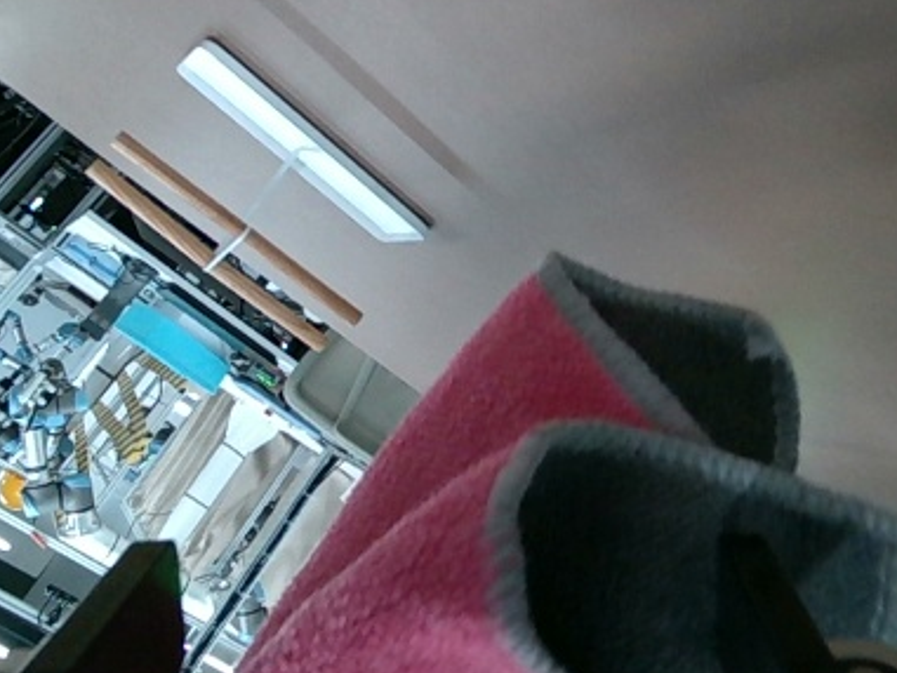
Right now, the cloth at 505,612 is 4.3cm from the gripper tips.
